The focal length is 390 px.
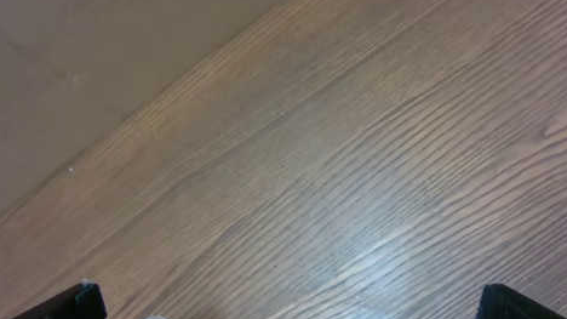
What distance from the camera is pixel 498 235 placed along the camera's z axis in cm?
39.8

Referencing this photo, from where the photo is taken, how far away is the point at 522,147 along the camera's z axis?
1.372ft

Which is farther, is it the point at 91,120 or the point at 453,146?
the point at 91,120

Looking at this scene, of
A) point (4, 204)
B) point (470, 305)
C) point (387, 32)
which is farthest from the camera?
point (4, 204)

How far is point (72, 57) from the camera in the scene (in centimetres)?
47.9

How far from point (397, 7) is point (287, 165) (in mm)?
258

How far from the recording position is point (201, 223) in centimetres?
51.3

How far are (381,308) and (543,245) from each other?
172mm

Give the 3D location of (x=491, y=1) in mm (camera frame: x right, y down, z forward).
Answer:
(259, -196, 485)

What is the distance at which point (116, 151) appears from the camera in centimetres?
60.0

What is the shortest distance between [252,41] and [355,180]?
266 mm

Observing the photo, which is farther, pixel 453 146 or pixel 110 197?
pixel 110 197

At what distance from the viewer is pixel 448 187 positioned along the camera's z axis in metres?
0.429

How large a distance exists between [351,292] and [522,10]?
0.390 meters

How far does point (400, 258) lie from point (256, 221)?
17.6 cm

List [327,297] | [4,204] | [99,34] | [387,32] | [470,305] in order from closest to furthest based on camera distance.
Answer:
[470,305], [327,297], [99,34], [387,32], [4,204]

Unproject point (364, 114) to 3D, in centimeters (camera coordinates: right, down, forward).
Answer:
(10.0, -5.6, 48.9)

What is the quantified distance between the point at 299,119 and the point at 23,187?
45.1 centimetres

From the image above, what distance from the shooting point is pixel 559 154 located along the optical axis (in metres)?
0.405

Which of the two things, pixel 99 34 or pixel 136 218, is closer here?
pixel 99 34

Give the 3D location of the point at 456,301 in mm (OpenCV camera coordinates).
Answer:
(173, 142, 390)

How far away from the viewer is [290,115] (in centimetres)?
52.3

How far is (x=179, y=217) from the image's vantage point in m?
0.526
